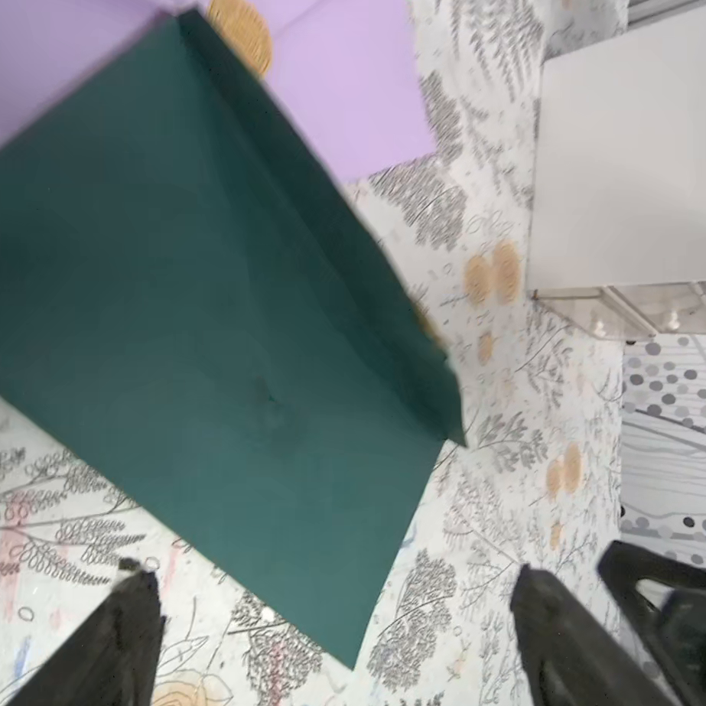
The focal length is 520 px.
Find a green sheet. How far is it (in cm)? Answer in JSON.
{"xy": [148, 272], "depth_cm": 15.8}
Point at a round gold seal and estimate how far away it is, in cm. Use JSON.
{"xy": [235, 17], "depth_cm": 18.3}
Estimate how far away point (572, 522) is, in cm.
42.3
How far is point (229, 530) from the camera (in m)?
0.178
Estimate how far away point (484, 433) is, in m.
0.316
